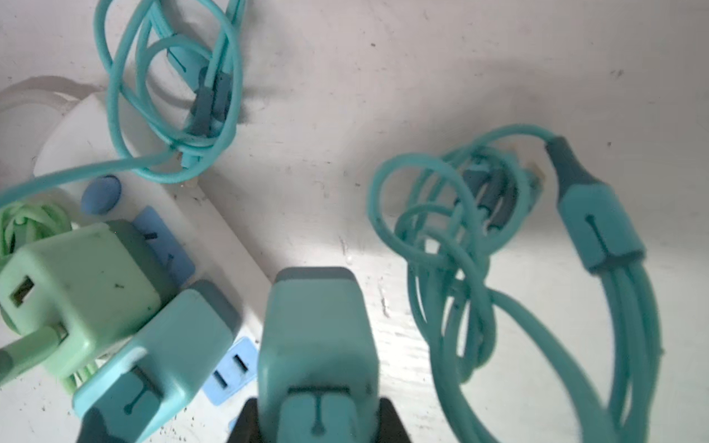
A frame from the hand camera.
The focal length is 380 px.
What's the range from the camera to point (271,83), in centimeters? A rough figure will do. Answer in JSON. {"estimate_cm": 16}
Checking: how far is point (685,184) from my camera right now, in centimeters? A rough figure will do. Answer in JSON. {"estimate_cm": 15}
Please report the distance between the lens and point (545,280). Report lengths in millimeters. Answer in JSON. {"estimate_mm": 161}
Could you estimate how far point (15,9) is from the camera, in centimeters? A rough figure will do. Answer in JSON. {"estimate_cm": 17}
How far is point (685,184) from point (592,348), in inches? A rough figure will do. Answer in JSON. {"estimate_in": 3}
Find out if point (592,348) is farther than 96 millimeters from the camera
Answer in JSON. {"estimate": true}
